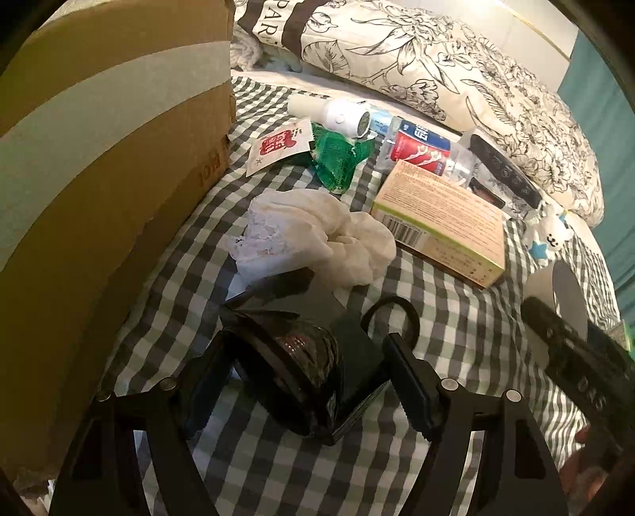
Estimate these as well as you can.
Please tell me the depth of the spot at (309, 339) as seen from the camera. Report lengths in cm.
approx. 8.8cm
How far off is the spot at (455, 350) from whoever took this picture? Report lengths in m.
approx. 0.129m
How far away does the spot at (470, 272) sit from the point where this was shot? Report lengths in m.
approx. 0.146m
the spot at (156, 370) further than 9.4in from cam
no
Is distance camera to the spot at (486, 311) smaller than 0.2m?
yes
